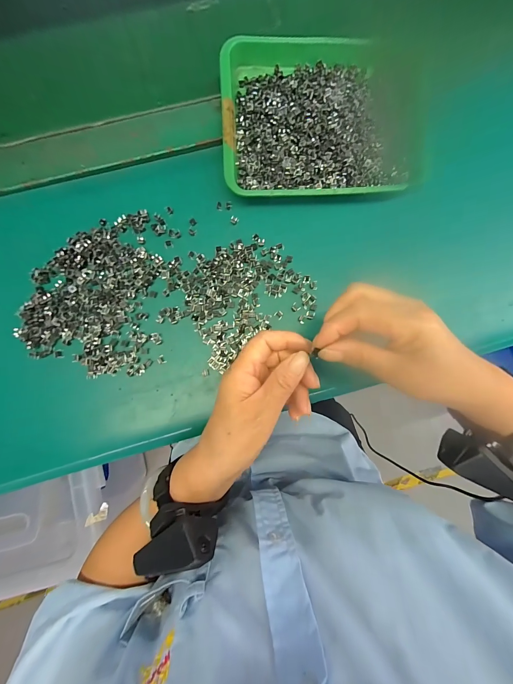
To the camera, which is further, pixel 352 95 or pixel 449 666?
pixel 352 95

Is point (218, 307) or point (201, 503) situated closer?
point (201, 503)

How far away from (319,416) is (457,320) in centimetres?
28.5

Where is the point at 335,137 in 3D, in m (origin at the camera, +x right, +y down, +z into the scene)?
(0.081, -0.209, 0.285)

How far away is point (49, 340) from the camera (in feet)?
0.925

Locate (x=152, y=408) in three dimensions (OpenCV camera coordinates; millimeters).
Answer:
(-103, 67, 278)

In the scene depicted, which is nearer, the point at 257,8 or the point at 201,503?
the point at 201,503

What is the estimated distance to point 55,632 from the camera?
216 mm

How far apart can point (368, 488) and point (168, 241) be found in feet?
1.084

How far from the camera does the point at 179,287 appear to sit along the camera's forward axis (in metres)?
0.291

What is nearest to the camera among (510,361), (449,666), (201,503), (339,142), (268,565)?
(449,666)

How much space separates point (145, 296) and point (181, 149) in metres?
0.171

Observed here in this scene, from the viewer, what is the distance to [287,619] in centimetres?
17.6

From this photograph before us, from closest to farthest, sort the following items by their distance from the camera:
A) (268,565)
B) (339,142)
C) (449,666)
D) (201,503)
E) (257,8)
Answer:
(449,666) < (268,565) < (201,503) < (339,142) < (257,8)

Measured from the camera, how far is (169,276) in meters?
0.291

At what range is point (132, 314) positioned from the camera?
11.32 inches

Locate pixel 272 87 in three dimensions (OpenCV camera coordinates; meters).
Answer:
(0.018, -0.277, 0.303)

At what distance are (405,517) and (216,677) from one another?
0.172m

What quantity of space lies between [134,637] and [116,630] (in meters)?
0.016

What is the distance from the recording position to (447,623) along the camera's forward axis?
0.163 metres

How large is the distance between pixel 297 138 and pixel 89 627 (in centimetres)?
47.9

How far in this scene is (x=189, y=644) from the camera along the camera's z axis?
17.9cm

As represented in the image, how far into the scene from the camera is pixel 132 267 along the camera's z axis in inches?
11.46
